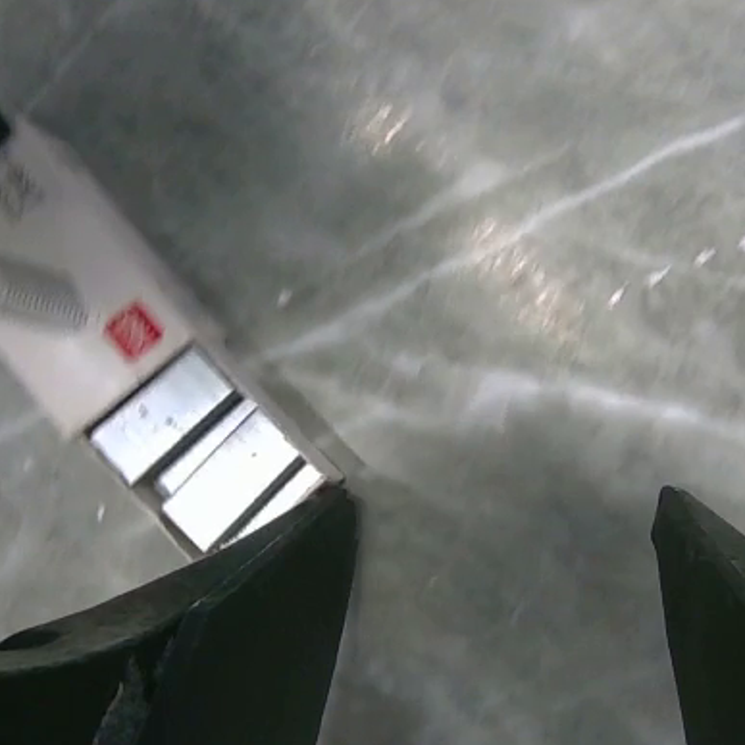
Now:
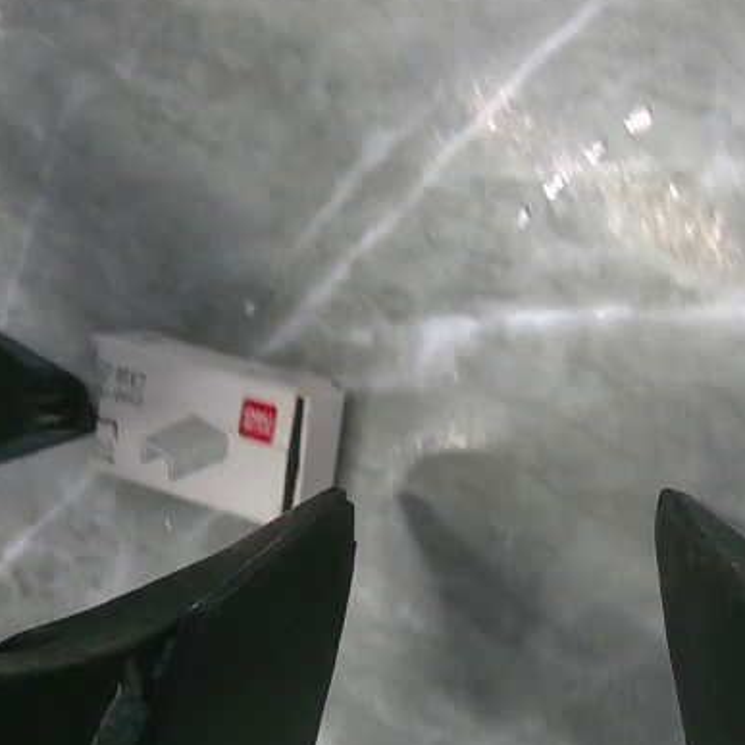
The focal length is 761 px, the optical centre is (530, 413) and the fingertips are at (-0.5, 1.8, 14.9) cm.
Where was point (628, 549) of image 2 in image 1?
[641, 652]
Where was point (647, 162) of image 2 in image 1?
out of view
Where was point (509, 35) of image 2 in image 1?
[648, 119]
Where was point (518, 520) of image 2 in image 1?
[532, 596]
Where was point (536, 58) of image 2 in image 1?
[670, 151]
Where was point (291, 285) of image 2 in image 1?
[342, 288]
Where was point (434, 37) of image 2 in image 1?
[572, 92]
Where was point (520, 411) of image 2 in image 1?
[562, 486]
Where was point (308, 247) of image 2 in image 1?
[374, 255]
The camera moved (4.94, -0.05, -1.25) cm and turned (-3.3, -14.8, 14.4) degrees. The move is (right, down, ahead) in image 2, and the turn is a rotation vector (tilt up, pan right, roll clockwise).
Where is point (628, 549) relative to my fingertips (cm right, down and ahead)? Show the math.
In image 1: (641, 652)
Lens distortion: small
Without the rotation = (641, 652) rotated by (3.3, 14.8, -14.4) degrees = (906, 560)
Disparity in x = 906 - 628 = 278 px
Pixels from centre = 906 - 530 = 376 px
Depth = (focal length * move right - pixels from centre * move ahead) / disparity = (761 * 4.94 - 376 * (-1.25)) / 278 = (3759.34 - (-470)) / 278 = 4229.34 / 278 = 15.2 cm
Right of the camera = (x - centre x) * depth / focal length = (628 - 530) * 15.2 / 761 = 2.0 cm
Down from the camera = (y - centre y) * depth / focal length = (549 - 413) * 15.2 / 761 = 2.7 cm
From the fingertips = (right, down, depth) - fingertips = (2.0, 2.7, 15.2) - (-0.5, 1.8, 14.9) = (2.5, 0.9, 0.3) cm
Would closing now pinch that exact spot? maybe
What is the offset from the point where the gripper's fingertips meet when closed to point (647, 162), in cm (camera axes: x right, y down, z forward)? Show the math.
In image 1: out of view, so can't triangulate
Estimated depth ~ 14.8 cm
Right of the camera = (x - centre x) * depth / focal length = (647 - 530) * 14.8 / 761 = 2.3 cm
Down from the camera = (y - centre y) * depth / focal length = (162 - 413) * 14.8 / 761 = -4.9 cm
From the fingertips = (right, down, depth) - fingertips = (2.3, -4.9, 14.8) - (-0.5, 1.8, 14.9) = (2.8, -6.7, -0.1) cm
Would closing now pinch that exact spot? no
